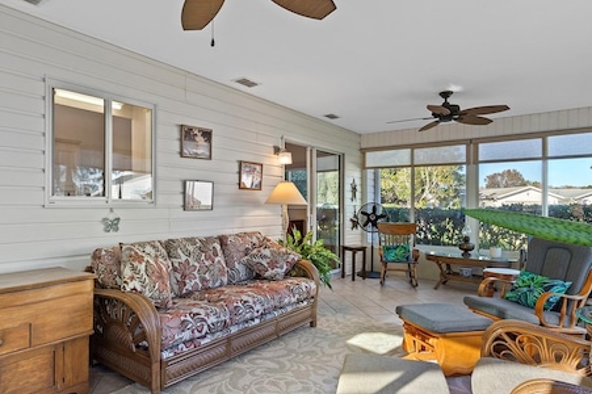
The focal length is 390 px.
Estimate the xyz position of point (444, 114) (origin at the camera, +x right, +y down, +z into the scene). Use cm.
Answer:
(175, -98, 484)

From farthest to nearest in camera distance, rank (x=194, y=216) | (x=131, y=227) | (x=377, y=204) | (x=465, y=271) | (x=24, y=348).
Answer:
(x=377, y=204)
(x=465, y=271)
(x=194, y=216)
(x=131, y=227)
(x=24, y=348)

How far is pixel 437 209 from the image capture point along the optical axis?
23.1ft

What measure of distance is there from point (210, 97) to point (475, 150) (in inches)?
179

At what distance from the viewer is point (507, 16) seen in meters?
3.06

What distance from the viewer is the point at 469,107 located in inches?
222

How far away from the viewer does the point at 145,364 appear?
254 centimetres

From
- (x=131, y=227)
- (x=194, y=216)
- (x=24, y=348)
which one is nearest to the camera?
(x=24, y=348)

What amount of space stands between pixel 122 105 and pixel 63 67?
592mm

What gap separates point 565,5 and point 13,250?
4.31 m

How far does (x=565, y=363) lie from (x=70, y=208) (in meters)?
3.47

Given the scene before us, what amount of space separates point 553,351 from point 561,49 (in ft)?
9.20

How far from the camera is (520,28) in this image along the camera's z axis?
3.27 meters

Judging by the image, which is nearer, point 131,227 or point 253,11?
point 253,11

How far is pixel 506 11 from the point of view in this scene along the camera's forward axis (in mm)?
2983

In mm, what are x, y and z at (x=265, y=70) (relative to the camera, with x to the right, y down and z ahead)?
(-336, -1340, 4120)

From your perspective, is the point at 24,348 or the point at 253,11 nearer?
the point at 24,348

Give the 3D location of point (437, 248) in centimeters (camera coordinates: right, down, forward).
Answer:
(229, 86, 654)

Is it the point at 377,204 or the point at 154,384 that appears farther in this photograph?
the point at 377,204

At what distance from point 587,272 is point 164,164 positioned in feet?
12.5

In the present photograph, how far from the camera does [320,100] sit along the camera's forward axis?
5351 mm

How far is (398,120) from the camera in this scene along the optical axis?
21.4ft

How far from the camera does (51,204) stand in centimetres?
287
